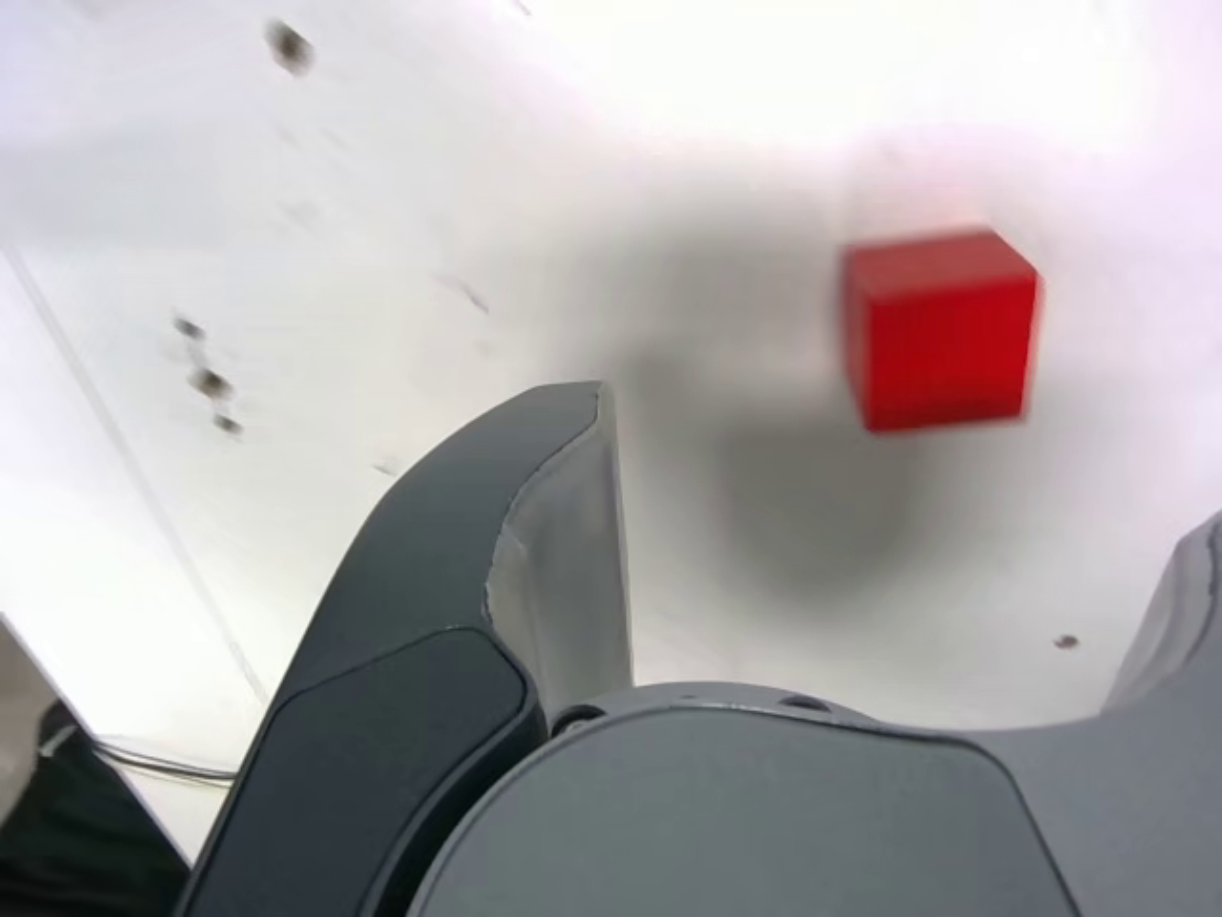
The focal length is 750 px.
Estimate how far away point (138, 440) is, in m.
0.28
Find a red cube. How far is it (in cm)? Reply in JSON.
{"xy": [940, 310], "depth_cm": 18.1}
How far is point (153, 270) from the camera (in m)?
0.24
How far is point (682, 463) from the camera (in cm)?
25.9
